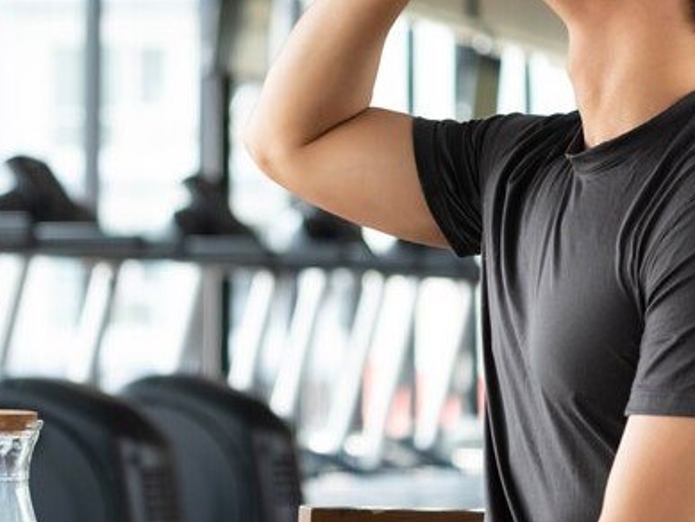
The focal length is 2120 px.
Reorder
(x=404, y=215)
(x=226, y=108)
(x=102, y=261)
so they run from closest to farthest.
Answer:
1. (x=404, y=215)
2. (x=102, y=261)
3. (x=226, y=108)

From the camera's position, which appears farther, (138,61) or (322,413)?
(322,413)

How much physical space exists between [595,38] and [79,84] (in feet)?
18.9

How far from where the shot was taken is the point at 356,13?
6.18 feet

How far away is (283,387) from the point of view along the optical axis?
742 cm

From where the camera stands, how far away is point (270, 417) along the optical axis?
455 centimetres

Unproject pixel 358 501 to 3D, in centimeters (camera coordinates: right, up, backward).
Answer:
(4, -81, -722)

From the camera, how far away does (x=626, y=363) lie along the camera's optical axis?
5.22 feet

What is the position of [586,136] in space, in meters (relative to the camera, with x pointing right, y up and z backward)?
(0.19, 0.10, -1.73)

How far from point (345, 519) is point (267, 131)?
367 millimetres

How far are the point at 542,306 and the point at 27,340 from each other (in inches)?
223

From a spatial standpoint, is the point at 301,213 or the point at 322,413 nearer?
the point at 301,213

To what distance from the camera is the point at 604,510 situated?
1496mm

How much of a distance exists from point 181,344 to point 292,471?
2.24m

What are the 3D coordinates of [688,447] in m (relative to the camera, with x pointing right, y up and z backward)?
(0.23, -0.13, -1.47)

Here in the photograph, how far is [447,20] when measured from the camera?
926 centimetres

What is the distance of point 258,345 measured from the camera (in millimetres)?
7265

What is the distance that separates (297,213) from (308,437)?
1.67 m

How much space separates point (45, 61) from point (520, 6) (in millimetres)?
3460

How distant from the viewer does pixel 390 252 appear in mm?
7436

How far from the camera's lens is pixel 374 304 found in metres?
8.34

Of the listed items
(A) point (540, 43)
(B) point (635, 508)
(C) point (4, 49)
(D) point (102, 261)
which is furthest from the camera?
(A) point (540, 43)

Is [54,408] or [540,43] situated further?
[540,43]
